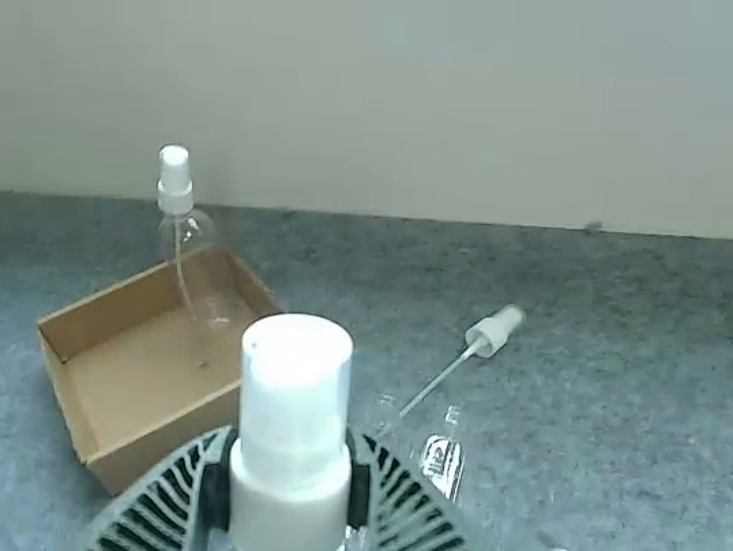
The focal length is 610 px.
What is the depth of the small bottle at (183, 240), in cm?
41.0
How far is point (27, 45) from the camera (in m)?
0.542
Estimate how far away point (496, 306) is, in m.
0.444
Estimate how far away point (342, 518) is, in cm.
11.8
